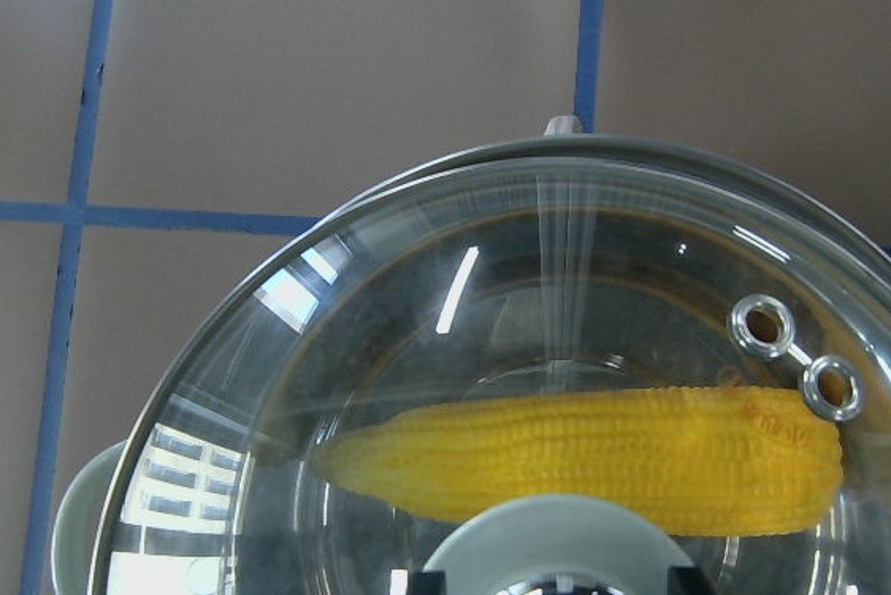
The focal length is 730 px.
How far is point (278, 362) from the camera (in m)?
0.223
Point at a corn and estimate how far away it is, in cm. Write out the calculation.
Position in the image: (734, 460)
Endpoints: (311, 461), (839, 461)
Span in the image = 839 - 311 = 528 px
Real span ≈ 17.4 cm
Distance from the camera = focal length × real span / span in the image = 730 × 17.4 / 528 = 24.1 cm
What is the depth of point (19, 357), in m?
0.351
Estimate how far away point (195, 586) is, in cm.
21.0
